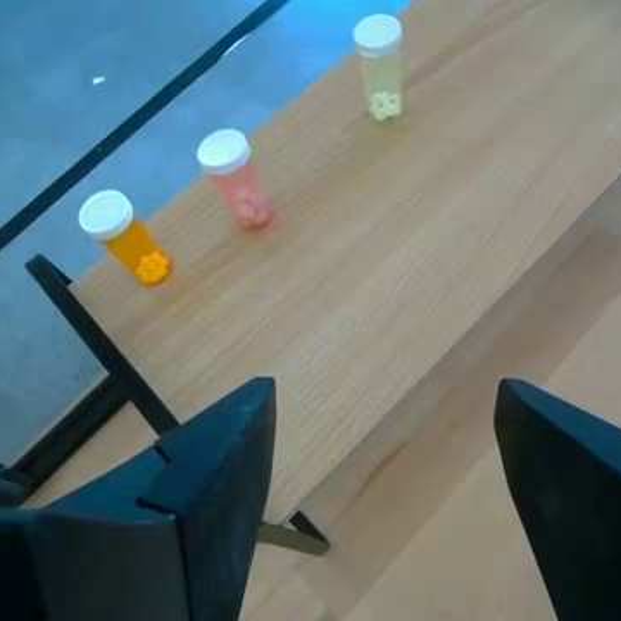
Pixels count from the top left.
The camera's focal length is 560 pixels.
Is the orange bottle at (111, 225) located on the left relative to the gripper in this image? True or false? true
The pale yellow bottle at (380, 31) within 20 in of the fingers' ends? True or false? true
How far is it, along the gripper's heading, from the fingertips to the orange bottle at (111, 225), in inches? 7.2
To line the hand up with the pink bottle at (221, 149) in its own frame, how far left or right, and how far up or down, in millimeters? 68 to the left; 38 up
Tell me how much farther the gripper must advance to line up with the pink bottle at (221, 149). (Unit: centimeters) 20.4
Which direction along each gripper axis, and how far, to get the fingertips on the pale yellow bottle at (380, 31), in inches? 0.6 to the right; 3.9 up; 9.7 forward
